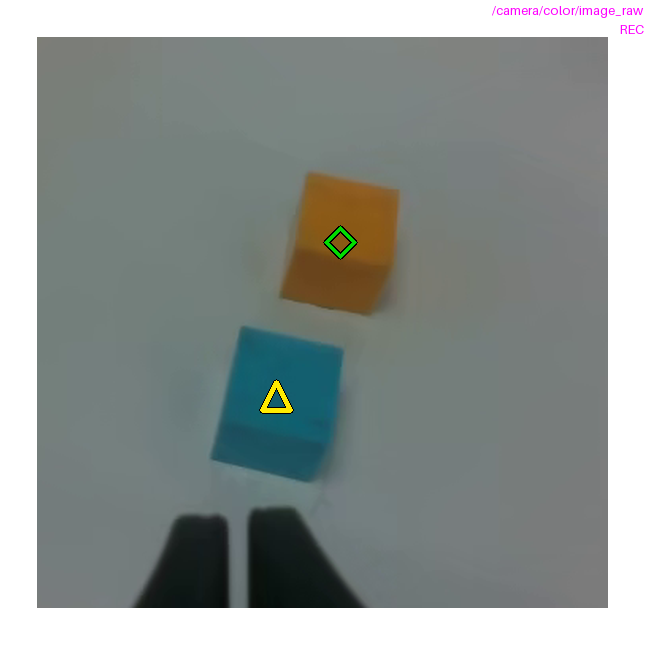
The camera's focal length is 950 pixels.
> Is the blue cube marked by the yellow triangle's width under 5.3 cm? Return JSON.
{"result": true}
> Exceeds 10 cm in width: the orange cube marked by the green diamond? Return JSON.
{"result": false}
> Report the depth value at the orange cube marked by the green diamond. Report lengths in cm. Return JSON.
{"result_cm": 38.5}
